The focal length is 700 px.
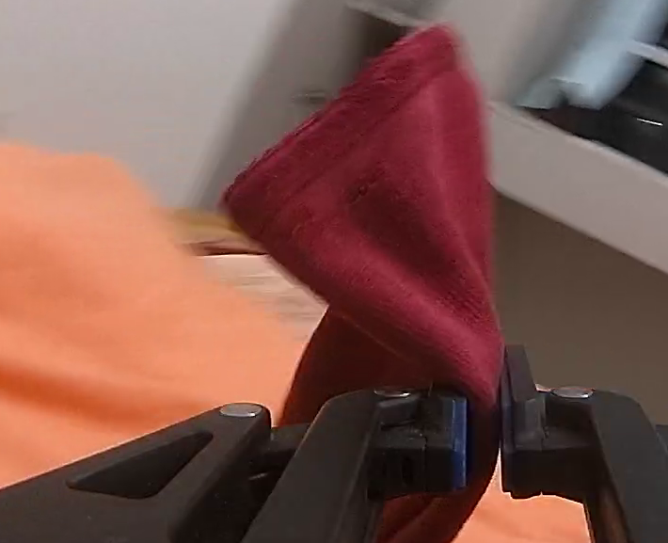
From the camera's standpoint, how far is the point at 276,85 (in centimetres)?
202.3

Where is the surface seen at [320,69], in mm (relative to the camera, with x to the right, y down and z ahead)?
(-54, -618, 2132)

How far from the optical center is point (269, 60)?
1955 mm

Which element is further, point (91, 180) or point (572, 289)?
point (572, 289)

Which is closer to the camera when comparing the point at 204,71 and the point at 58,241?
the point at 58,241

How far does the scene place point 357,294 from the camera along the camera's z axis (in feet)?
0.37

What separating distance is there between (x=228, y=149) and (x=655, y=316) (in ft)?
4.69

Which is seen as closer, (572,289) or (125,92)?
(125,92)

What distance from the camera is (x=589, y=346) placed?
221.6 centimetres

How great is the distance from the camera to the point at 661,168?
2.34 meters

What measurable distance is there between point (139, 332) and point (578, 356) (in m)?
1.98

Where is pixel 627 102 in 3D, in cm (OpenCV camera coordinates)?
(107.6, -62.6, 241.1)

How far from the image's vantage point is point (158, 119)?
1.76 m

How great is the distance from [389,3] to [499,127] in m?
0.65

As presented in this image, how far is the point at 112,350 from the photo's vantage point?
473 millimetres

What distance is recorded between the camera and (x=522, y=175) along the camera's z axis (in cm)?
183.4

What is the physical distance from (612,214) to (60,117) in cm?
138.5

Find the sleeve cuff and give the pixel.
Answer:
[409,183]
